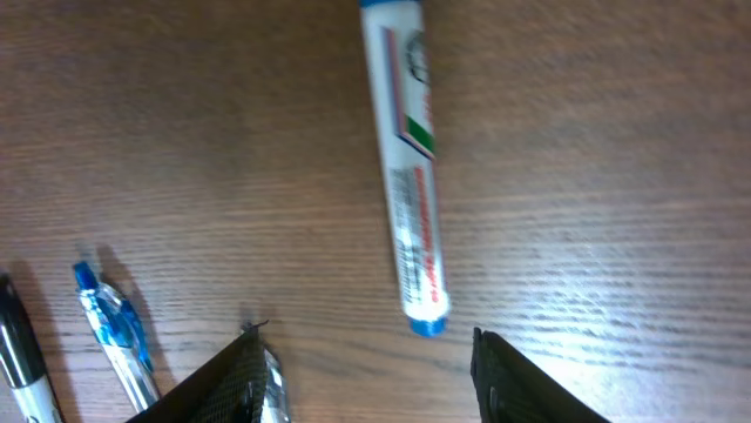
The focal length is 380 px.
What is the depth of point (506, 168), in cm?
12.1
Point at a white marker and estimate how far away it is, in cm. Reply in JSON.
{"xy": [392, 17], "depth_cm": 9.7}
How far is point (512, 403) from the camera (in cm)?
7.1
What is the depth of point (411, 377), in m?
0.152
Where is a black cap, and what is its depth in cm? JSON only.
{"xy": [21, 358], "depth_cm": 16.9}
